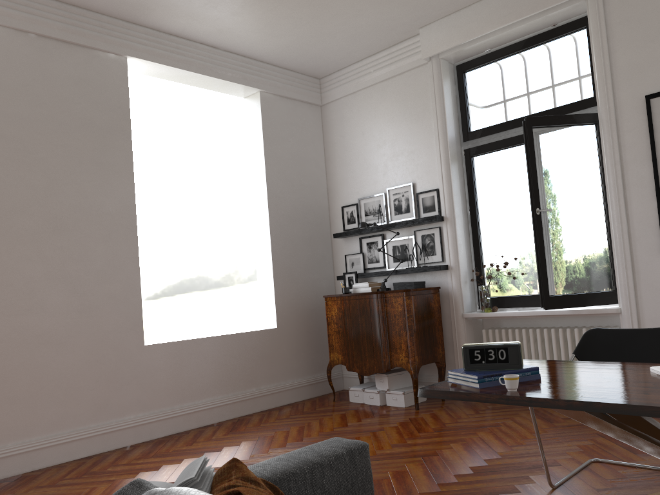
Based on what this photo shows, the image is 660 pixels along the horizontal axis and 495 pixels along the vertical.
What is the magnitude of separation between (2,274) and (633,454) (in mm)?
4850

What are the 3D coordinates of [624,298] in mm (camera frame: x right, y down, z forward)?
(2518, 331, 4879)

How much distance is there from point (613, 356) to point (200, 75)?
4.81 meters

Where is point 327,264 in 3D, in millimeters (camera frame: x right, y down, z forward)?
(-29, 58, 7242)

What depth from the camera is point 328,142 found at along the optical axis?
7343 mm

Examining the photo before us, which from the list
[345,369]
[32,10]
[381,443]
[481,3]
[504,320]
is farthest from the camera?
[345,369]

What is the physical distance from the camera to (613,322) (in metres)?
5.33

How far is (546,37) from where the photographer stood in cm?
561

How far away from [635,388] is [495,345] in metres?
0.60

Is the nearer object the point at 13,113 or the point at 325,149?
the point at 13,113

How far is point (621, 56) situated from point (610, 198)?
1211mm

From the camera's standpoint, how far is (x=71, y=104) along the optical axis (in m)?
5.10

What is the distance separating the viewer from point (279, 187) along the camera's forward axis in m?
6.78

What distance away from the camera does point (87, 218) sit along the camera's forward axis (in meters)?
5.11

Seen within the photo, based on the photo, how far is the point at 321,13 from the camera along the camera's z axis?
5662 mm

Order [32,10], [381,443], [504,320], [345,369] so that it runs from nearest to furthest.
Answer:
1. [381,443]
2. [32,10]
3. [504,320]
4. [345,369]

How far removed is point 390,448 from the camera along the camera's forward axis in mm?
4398

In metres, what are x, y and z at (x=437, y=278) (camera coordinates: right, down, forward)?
(1.17, 0.20, 6.22)

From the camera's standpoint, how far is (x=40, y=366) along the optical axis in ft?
15.4

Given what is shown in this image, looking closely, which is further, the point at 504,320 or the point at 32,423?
the point at 504,320

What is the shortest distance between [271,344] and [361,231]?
1.68m

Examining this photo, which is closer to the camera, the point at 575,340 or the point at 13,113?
the point at 13,113

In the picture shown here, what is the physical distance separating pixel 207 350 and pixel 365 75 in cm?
368
